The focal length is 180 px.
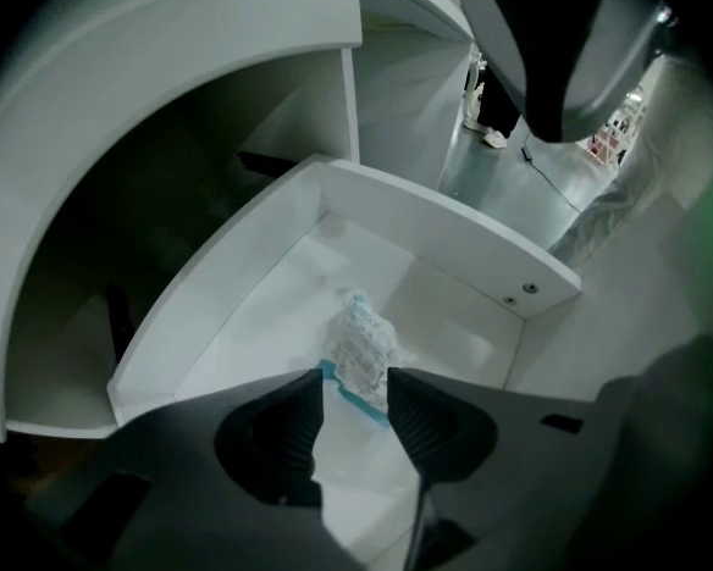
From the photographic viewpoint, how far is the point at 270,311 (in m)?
0.198

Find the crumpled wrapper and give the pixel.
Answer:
(363, 343)

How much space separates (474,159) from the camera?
0.896m

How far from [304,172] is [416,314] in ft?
0.641

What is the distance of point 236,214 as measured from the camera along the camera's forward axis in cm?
15.2

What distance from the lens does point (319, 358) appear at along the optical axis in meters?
0.177

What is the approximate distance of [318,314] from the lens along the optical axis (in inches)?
7.66

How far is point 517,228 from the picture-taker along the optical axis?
0.676 metres

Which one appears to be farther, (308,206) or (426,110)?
(426,110)

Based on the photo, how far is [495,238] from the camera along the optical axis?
0.426ft

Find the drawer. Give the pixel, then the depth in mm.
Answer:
[449,227], 152 mm

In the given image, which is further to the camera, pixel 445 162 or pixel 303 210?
pixel 445 162

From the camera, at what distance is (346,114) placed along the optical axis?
5.35 inches

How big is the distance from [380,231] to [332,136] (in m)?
0.122

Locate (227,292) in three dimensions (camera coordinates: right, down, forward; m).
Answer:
(-0.141, 0.009, 0.178)

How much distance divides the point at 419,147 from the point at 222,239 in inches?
30.19

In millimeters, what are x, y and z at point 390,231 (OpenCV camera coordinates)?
(39, -63, 206)

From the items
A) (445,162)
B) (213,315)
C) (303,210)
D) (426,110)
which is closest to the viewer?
(213,315)
